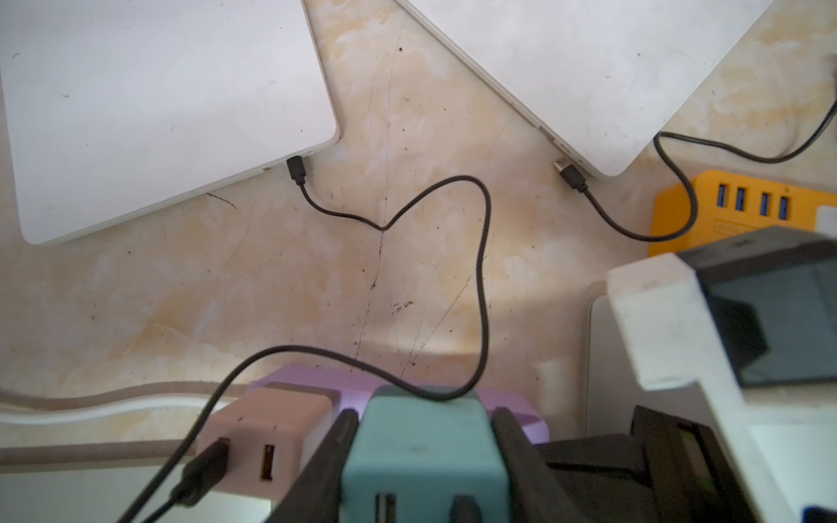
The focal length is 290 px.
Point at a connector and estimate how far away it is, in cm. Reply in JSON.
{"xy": [568, 171], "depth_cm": 18.4}
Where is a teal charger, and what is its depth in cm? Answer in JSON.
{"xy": [425, 456], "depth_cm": 7.3}
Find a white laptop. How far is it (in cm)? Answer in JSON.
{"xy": [161, 96], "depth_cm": 19.2}
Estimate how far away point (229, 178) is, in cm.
18.9
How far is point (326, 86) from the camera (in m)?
0.19
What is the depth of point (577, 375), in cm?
17.8
